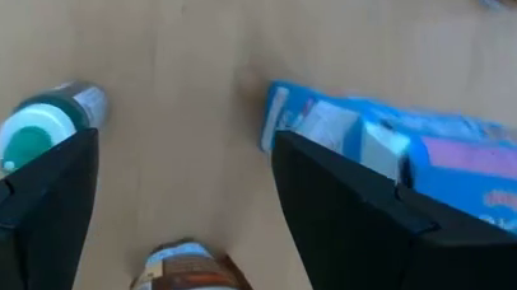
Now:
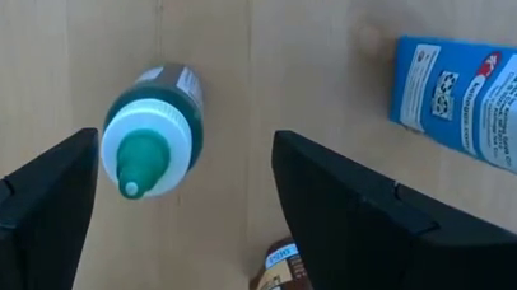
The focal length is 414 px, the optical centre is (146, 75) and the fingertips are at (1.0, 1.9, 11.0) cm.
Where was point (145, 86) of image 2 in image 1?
[46, 94]
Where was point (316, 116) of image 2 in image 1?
[200, 138]
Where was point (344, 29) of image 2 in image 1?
[229, 70]
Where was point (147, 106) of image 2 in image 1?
[42, 109]
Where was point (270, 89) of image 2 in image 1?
[165, 111]
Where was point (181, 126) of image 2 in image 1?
[65, 128]
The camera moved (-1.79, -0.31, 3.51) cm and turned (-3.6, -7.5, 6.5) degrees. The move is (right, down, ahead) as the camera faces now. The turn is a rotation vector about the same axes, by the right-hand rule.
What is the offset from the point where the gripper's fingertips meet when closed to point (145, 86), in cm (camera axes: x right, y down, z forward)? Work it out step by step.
In image 1: (46, 94)
Lens distortion: small
With the camera's turn undone = (46, 94) rotated by (3.6, 7.5, -6.5) degrees = (103, 76)
Parallax in x = 103 − 145 = -42 px
Pixels from centre = 103 − 146 = -43 px
Depth = (focal length × move right − pixels from centre × move ahead) / parallax = (414 × (-1.79) − (-43) × 3.51) / (-42) = (-741.06 − (-150.93)) / (-42) = -590.13 / (-42) = 14.1 cm
Right of the camera = (x − centre x) × depth / focal length = (145 − 146) × 14.1 / 414 = 0.0 cm
Down from the camera = (y − centre y) × depth / focal length = (86 − 75) × 14.1 / 414 = 0.4 cm
Offset = (right, down, depth) − fingertips = (0.0, 0.4, 14.1) − (1.0, 1.9, 11.0) = (-1.0, -1.5, 3.1) cm
Is that point where the fingertips would close? no
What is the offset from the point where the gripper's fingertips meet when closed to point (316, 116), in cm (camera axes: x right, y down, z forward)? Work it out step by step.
In image 1: (200, 138)
Lens distortion: small
With the camera's turn undone = (200, 138) rotated by (3.6, 7.5, -6.5) degrees = (261, 103)
Parallax in x = 261 − 316 = -55 px
Pixels from centre = 261 − 146 = 115 px
Depth = (focal length × move right − pixels from centre × move ahead) / parallax = (414 × (-1.79) − 115 × 3.51) / (-55) = (-741.06 − 403.65) / (-55) = -1144.71 / (-55) = 20.8 cm
Right of the camera = (x − centre x) × depth / focal length = (316 − 146) × 20.8 / 414 = 8.5 cm
Down from the camera = (y − centre y) × depth / focal length = (116 − 75) × 20.8 / 414 = 2.1 cm
Offset = (right, down, depth) − fingertips = (8.5, 2.1, 20.8) − (1.0, 1.9, 11.0) = (7.5, 0.2, 9.8) cm
Is that point where the fingertips would close? no
